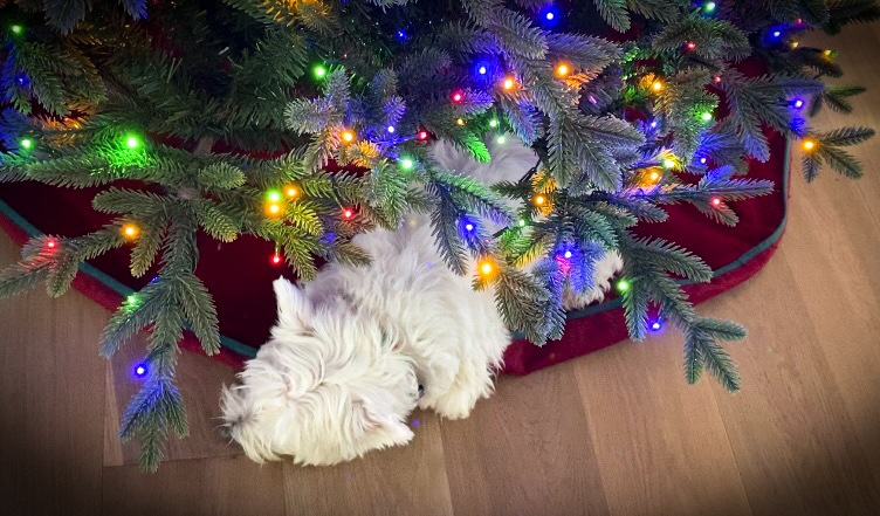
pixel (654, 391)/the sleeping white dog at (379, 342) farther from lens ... pixel (654, 391)
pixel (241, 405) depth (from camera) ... 42 inches
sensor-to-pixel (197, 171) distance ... 36 inches
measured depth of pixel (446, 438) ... 46 inches
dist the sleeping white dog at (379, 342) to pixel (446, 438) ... 7 inches
